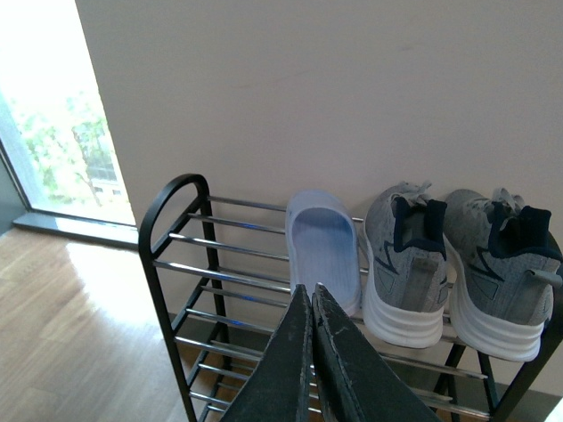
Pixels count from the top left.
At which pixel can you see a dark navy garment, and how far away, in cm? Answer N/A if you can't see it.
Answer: N/A
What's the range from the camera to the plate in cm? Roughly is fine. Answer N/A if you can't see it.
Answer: N/A
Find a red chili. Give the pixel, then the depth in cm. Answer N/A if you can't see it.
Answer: N/A
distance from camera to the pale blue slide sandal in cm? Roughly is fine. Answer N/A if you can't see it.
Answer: The camera is 47 centimetres from the pale blue slide sandal.
